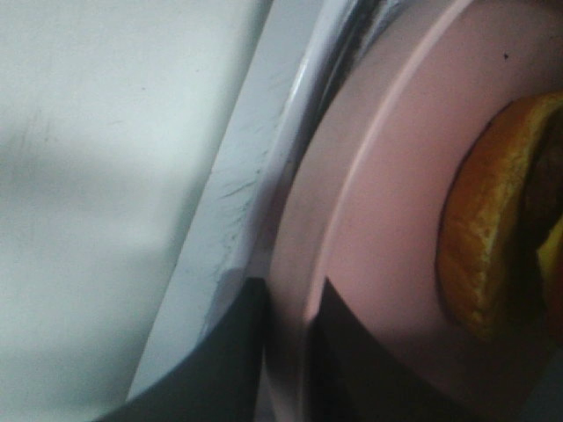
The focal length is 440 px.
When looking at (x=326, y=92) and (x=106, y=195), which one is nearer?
(x=326, y=92)

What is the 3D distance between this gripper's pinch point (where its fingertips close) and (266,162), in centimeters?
4.2

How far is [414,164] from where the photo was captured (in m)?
0.160

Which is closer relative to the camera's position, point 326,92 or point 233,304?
point 233,304

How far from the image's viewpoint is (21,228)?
0.460ft

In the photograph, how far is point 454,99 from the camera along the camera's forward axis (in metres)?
0.161

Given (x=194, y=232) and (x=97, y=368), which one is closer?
(x=194, y=232)

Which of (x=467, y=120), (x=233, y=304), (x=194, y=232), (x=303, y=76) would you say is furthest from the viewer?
(x=467, y=120)

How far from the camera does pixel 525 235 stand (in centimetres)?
15.4

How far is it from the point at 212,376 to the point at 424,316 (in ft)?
0.446

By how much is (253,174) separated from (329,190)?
0.133ft

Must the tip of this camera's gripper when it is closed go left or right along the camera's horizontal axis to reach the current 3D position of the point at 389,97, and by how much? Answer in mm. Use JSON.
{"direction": "right", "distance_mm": 22}

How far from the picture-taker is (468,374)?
205mm

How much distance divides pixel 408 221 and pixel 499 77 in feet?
0.211

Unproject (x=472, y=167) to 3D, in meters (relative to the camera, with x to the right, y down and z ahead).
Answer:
(0.072, -0.010, 0.166)

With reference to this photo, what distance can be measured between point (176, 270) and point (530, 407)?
198 mm

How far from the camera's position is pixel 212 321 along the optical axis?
0.133 m

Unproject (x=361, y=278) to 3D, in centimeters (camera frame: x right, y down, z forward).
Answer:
(2.8, 3.0, 15.7)

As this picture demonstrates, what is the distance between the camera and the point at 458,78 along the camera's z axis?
0.158m

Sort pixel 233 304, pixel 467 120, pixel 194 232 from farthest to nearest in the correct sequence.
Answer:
pixel 467 120 > pixel 194 232 > pixel 233 304

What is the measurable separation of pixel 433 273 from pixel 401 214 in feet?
0.119

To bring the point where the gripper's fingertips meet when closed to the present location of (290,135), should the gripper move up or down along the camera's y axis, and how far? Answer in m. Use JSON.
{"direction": "up", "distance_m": 0.049}

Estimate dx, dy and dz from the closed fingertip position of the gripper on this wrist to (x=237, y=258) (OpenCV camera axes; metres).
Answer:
(-0.014, -0.012, 0.012)

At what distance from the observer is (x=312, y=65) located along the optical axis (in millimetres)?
127

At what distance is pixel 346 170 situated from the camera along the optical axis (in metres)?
0.093

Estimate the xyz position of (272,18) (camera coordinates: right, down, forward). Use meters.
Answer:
(-0.003, -0.056, 0.142)

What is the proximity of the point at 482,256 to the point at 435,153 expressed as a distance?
40mm
